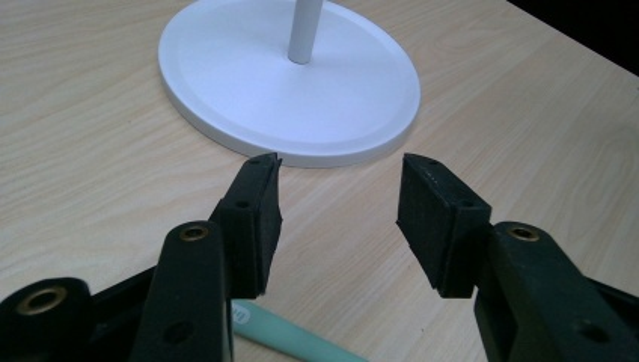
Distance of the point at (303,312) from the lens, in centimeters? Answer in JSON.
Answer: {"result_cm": 16.3}
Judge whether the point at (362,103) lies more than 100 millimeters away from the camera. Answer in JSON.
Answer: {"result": true}
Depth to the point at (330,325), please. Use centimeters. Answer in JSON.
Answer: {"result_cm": 16.2}
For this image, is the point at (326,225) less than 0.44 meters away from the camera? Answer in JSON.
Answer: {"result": true}
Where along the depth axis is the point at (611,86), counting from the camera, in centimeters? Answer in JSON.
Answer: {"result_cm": 38.2}
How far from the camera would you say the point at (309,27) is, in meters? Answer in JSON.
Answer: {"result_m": 0.241}
